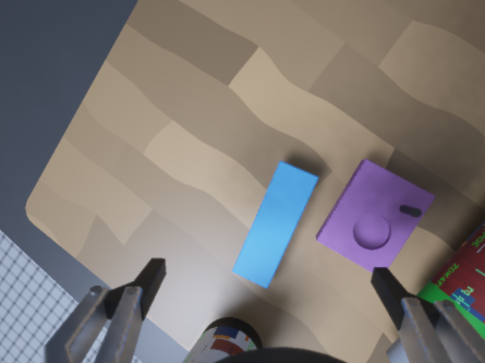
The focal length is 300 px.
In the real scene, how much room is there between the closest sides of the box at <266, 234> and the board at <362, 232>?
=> Approx. 1.5 centimeters.
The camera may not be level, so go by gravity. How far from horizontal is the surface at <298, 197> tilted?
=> Approx. 0 degrees.
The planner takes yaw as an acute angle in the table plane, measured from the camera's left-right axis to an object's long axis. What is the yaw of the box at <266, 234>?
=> Approx. 67 degrees.
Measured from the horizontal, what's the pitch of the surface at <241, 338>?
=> Approx. 90 degrees.
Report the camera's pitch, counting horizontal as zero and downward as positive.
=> Approx. 78 degrees.
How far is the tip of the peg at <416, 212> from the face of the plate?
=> Approx. 2.3 centimeters.
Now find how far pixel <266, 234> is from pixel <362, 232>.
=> Approx. 6.2 centimeters.
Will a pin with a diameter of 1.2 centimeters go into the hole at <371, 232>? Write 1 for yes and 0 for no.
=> 1
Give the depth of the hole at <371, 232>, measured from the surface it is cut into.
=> Approx. 0.6 centimeters.
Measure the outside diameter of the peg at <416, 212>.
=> Approx. 0.5 centimeters.
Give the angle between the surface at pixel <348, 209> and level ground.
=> Approx. 0 degrees.
